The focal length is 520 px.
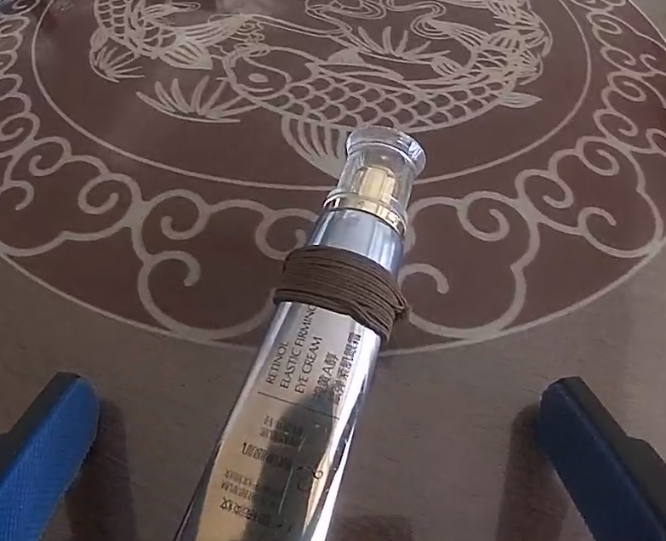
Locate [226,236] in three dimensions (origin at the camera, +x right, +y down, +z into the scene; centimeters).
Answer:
(-2.9, -0.9, 13.9)

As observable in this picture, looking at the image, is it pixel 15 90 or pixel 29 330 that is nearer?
pixel 29 330

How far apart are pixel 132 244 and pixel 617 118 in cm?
17.5

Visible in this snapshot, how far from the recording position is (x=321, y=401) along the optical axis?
9.5 centimetres

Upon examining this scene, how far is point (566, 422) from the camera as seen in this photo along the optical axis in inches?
3.86

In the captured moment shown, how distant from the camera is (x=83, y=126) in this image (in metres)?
0.16

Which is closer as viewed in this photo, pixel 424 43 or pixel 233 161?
pixel 233 161

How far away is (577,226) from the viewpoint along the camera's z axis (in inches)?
5.70

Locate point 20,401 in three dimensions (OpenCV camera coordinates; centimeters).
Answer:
(-7.7, 3.4, 11.1)

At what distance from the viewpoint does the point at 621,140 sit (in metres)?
0.17

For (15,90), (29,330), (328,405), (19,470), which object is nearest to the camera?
(19,470)

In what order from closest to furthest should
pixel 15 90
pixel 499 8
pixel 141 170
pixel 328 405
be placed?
pixel 328 405
pixel 141 170
pixel 15 90
pixel 499 8

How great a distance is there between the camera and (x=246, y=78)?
0.574 feet

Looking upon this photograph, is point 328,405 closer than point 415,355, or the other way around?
point 328,405

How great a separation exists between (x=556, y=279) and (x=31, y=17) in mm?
255

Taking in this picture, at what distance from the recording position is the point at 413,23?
0.650 ft

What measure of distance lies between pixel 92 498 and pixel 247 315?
0.06 meters

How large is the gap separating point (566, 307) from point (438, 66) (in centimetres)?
10.3

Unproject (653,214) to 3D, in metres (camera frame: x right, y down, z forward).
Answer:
(0.106, -0.016, 0.149)

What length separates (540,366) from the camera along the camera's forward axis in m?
0.12

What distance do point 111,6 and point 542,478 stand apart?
24.8cm

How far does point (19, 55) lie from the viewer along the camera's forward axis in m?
0.19

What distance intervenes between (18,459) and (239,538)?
0.133ft
